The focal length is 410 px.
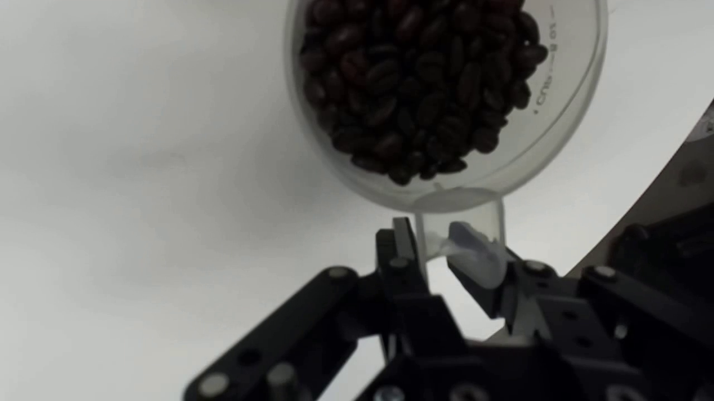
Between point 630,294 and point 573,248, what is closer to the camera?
point 630,294

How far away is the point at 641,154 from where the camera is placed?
32.9cm

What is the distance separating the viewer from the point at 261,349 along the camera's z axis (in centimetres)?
9.1

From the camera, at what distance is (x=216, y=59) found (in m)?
0.220

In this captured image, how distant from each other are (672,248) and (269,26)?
1852 millimetres

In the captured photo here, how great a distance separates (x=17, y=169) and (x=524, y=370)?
260 millimetres

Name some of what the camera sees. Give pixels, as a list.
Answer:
- jug [550,131]

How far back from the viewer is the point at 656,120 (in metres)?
0.317

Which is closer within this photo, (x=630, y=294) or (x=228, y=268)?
(x=630, y=294)

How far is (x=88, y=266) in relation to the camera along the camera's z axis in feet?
0.837

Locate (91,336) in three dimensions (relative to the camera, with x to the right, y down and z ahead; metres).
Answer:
(-0.181, 0.093, 0.279)

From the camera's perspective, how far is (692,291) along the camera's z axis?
143.7 cm

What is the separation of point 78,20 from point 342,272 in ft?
0.603

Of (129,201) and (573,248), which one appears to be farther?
(573,248)

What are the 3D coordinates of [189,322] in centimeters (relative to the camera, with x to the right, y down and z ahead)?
(-12.0, 8.7, 29.4)

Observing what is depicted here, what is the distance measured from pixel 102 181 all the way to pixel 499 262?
0.219m

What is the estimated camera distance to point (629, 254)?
1669 millimetres

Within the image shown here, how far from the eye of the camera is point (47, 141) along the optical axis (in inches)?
8.53
